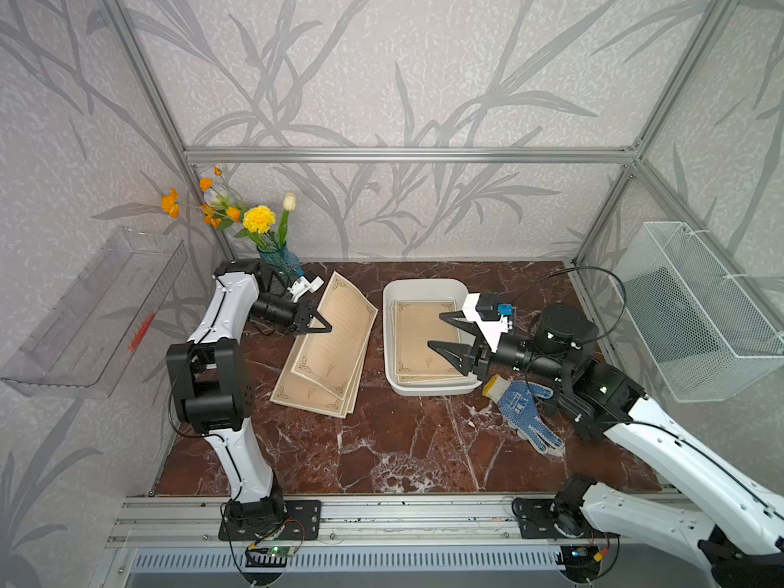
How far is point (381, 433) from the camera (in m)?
0.871
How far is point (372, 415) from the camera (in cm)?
90.3
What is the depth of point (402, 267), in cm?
122.2
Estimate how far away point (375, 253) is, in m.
1.255
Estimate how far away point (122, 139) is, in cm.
77.7
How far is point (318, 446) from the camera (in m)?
0.853
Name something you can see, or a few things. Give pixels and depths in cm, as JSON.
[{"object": "blue dotted work glove", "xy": [518, 401], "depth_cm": 91.1}, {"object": "red pen", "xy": [145, 325], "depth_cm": 68.4}, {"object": "yellow orange flower bouquet", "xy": [221, 204], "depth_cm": 101.4}]
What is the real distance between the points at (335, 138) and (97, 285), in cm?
62.7
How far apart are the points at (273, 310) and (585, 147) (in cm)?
89.9
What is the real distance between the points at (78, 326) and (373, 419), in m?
0.631
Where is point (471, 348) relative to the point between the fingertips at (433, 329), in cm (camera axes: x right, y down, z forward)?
4.7, 2.1, -6.9
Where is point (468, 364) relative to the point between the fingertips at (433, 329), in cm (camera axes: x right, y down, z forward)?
4.5, 4.6, -6.0
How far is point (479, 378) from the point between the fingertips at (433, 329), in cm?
10.5
